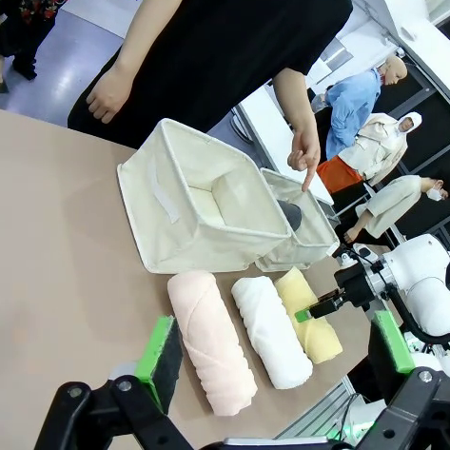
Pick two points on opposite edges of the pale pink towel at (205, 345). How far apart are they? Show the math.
Physical size ~ 7.4 cm
Edges: (188, 352), (236, 333)
Size in pixels = sqrt((236 - 188)**2 + (352 - 333)**2) = 52 px
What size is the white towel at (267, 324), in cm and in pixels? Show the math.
Physical size ~ 21.3 cm
Edges: (245, 278), (297, 386)
Size in pixels = sqrt((297 - 245)**2 + (386 - 278)**2) = 120 px
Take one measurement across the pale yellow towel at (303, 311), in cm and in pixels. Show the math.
Physical size ~ 20.9 cm
Edges: (285, 274), (328, 360)
Size in pixels = sqrt((328 - 285)**2 + (360 - 274)**2) = 96 px
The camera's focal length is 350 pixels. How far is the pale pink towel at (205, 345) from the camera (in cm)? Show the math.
Depth = focal length * physical size / size in pixels = 350 * 7.4 / 52 = 49.8 cm
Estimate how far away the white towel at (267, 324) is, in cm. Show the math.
Depth = focal length * physical size / size in pixels = 350 * 21.3 / 120 = 62.1 cm
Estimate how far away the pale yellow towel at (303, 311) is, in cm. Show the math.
Depth = focal length * physical size / size in pixels = 350 * 20.9 / 96 = 76.2 cm
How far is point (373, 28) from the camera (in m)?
3.644
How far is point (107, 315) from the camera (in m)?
0.402
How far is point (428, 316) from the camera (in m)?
0.590
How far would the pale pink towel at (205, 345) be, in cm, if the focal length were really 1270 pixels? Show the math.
Depth = focal length * physical size / size in pixels = 1270 * 7.4 / 52 = 180.7 cm
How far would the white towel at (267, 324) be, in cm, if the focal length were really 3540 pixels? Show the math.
Depth = focal length * physical size / size in pixels = 3540 * 21.3 / 120 = 628.4 cm
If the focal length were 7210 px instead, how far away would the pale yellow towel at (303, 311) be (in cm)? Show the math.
Depth = focal length * physical size / size in pixels = 7210 * 20.9 / 96 = 1569.7 cm
